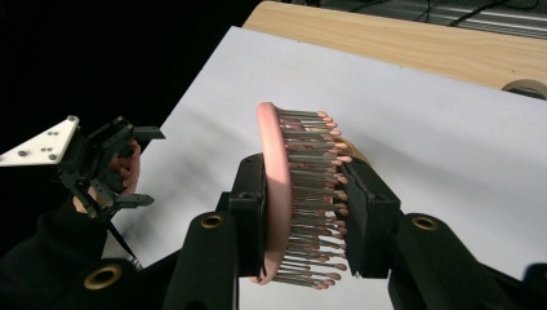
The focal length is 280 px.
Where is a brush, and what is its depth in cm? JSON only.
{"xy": [305, 145], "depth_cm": 9.8}
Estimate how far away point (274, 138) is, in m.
0.092
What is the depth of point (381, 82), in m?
0.420
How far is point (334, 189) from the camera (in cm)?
9.5
